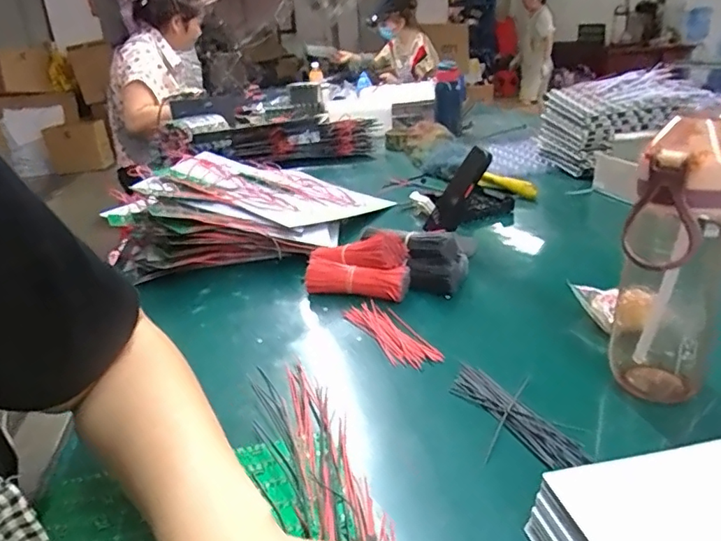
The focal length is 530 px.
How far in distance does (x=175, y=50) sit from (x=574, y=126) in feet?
5.081

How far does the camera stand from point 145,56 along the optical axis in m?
1.851

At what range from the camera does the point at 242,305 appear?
62.4cm

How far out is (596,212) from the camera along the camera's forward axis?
0.958 metres

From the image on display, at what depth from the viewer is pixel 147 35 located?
74.86 inches

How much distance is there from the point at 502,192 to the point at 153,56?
1.461 m

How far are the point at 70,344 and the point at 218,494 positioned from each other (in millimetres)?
107

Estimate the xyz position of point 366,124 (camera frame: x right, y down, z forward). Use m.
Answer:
(0.015, -0.369, 1.352)

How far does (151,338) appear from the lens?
0.362 m

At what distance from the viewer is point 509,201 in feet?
2.970

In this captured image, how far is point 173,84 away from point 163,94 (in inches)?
3.85

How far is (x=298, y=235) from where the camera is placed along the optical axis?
721mm

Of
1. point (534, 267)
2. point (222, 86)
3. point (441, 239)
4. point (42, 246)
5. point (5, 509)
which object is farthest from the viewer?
point (222, 86)

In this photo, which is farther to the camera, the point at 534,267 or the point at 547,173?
the point at 547,173

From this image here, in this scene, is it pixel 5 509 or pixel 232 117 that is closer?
pixel 5 509

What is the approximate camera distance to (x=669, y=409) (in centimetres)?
41.7

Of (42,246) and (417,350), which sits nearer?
(42,246)

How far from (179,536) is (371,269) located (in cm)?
40.8

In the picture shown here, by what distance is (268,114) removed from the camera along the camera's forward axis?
2.297 meters

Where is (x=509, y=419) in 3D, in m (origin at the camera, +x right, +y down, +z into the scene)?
(0.116, 0.115, 0.414)

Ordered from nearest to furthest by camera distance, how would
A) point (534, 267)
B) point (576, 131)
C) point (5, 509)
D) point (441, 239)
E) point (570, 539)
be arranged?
1. point (5, 509)
2. point (570, 539)
3. point (441, 239)
4. point (534, 267)
5. point (576, 131)

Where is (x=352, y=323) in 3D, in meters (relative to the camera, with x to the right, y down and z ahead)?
(-0.009, 0.056, 0.571)

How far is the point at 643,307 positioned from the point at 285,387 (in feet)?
1.138
